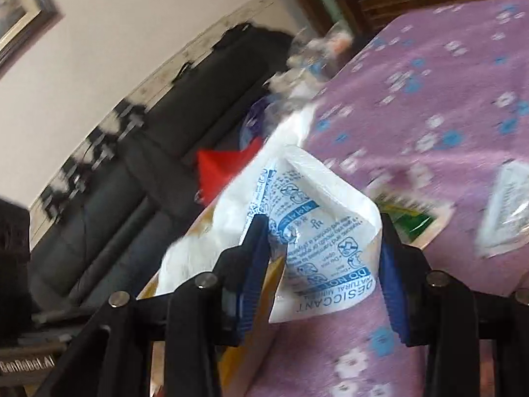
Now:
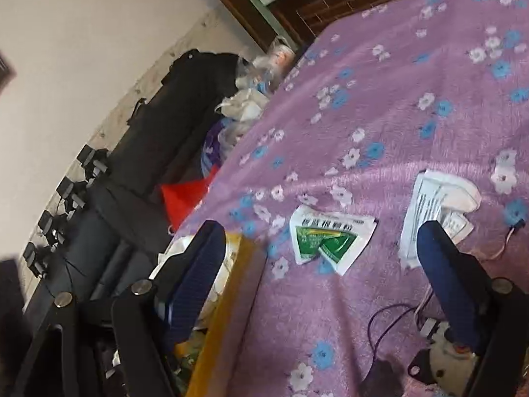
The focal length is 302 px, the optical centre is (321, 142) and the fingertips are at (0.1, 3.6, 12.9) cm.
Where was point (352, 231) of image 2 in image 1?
[431, 212]
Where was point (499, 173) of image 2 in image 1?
out of view
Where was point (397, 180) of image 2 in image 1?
[481, 167]
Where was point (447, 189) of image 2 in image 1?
out of view
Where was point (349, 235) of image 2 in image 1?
[427, 216]
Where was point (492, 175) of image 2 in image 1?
out of view
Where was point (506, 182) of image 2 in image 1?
out of view
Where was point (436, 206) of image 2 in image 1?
[524, 196]
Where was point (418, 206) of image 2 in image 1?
[505, 193]
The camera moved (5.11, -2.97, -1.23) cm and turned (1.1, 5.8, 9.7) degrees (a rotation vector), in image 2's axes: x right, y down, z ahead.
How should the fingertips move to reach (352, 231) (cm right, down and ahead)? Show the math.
Match in image 1: (431, 212)
Lens distortion: too large to triangulate
Estimated depth ≈ 25.9 cm
Right of the camera ≈ 2.8 cm
Down from the camera ≈ 7.9 cm
From the fingertips = (right, down, depth) - fingertips = (2.8, 7.9, 25.9) - (0.1, 3.6, 12.9) = (2.7, 4.3, 13.0) cm
Between the fingers? no
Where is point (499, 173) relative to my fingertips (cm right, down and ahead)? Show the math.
Match in image 1: out of view, so can't triangulate
Estimated depth ≈ 20.3 cm
Right of the camera ≈ 13.8 cm
Down from the camera ≈ 2.4 cm
From the fingertips = (right, down, depth) - fingertips = (13.8, 2.4, 20.3) - (0.1, 3.6, 12.9) = (13.7, -1.2, 7.4) cm
Between the fingers? no
